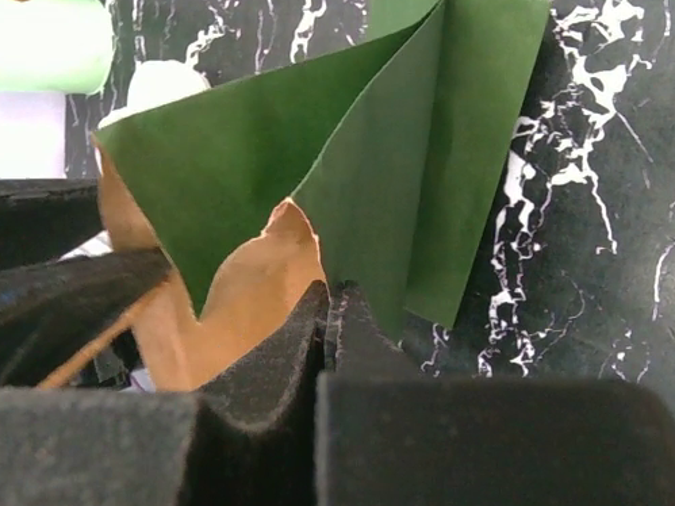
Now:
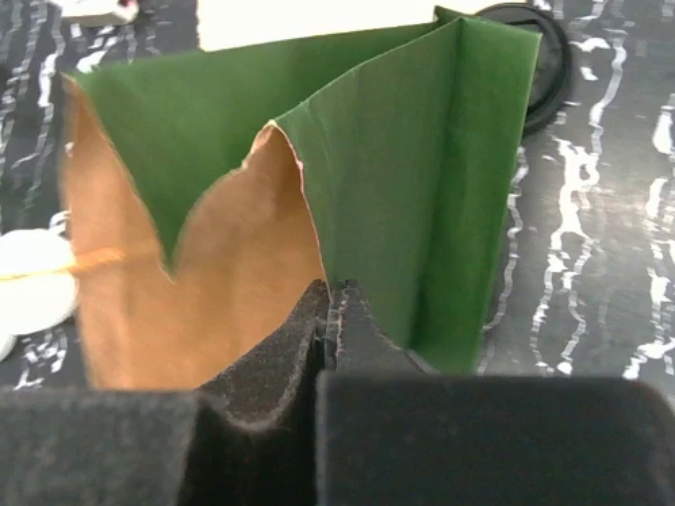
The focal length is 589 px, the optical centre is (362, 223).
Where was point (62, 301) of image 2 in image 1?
hidden
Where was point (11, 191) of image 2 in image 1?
[152, 21]
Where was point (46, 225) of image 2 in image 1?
[183, 56]
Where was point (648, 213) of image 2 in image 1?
out of view
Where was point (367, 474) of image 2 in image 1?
on the gripper
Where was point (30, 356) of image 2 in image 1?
hidden
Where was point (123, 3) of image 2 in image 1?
out of view
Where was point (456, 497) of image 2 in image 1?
on the gripper
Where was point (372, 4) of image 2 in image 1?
out of view
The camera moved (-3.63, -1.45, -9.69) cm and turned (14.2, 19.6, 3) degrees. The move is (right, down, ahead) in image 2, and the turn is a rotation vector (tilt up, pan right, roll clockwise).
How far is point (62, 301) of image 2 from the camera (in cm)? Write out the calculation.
In image 1: hidden, so can't triangulate
Estimated depth ≈ 51.7 cm
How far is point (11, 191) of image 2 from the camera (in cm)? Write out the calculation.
In image 1: (152, 21)
Lens distortion: small
With the camera's turn undone = (152, 21) rotated by (-14.2, -19.6, -3) degrees = (-106, 169)
Parallax in x = -106 − 11 = -117 px
Pixels from centre = -106 − 362 = -468 px
Depth = (focal length × move right − pixels from centre × move ahead) / parallax = (589 × (-3.63) − (-468) × (-9.69)) / (-117) = (-2138.07 − 4534.92) / (-117) = -6672.99 / (-117) = 57.0 cm
